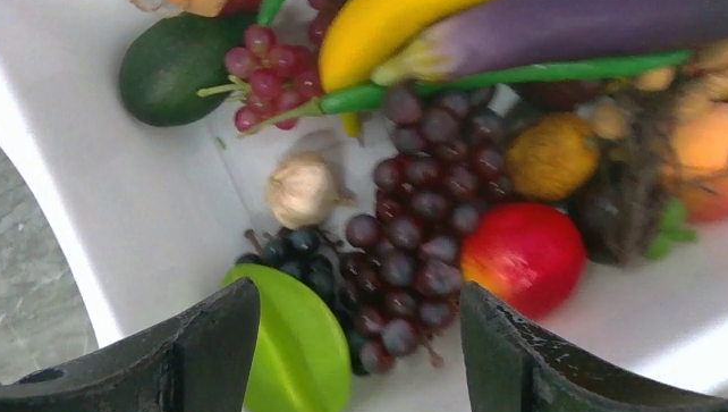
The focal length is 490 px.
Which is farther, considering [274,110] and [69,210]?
[274,110]

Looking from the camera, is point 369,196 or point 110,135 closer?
point 110,135

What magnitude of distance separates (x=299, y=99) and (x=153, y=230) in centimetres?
11.5

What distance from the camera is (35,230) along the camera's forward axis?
34.2 cm

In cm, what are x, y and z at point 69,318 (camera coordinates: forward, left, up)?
(33.6, 20.2, -7.7)

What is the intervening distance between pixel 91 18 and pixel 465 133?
0.218 m

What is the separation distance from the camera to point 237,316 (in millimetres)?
126

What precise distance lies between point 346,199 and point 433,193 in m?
0.080

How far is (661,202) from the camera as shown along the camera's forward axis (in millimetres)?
266

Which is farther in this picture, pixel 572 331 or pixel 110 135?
pixel 110 135

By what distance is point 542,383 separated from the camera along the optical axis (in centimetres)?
7.4

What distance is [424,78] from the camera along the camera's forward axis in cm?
26.0

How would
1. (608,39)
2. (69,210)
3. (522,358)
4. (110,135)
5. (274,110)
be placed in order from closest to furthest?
(522,358), (69,210), (608,39), (110,135), (274,110)

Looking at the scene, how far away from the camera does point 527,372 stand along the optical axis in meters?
0.080

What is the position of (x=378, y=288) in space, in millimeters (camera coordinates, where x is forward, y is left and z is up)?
(279, -8, -48)

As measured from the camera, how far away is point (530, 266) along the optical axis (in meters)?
0.264

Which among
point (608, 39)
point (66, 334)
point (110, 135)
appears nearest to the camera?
point (608, 39)

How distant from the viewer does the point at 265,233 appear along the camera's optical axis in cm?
32.9

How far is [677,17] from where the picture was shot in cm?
23.0

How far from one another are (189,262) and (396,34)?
16.7 cm

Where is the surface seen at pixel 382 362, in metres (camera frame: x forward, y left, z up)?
(0.266, -0.010, -0.086)

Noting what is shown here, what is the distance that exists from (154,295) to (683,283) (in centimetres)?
26.1

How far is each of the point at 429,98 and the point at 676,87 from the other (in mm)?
147
